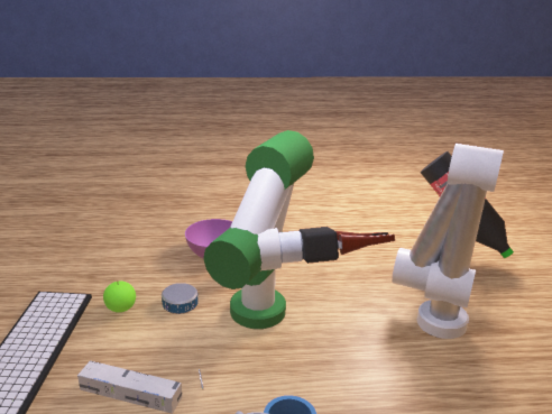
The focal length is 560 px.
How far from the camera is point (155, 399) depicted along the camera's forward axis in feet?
3.327

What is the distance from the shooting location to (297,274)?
1458 millimetres

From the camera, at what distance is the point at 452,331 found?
1.224 m

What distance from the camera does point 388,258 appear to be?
1.542 metres

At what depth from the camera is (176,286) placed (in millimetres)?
1330

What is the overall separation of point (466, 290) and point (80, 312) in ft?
2.802

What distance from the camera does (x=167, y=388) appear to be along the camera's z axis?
102.2 centimetres

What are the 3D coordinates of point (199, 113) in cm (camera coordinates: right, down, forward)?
(-36.9, -44.5, 271.0)

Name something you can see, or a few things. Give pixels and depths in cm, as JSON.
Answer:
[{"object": "can", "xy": [180, 299], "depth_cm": 128.5}]

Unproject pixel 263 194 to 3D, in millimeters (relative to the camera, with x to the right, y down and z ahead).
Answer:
(-24, -23, 1049)

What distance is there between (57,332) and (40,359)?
3.40 inches

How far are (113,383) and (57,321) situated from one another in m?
0.277

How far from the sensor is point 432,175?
1.452 metres

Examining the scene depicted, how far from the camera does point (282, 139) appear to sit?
109.1 centimetres
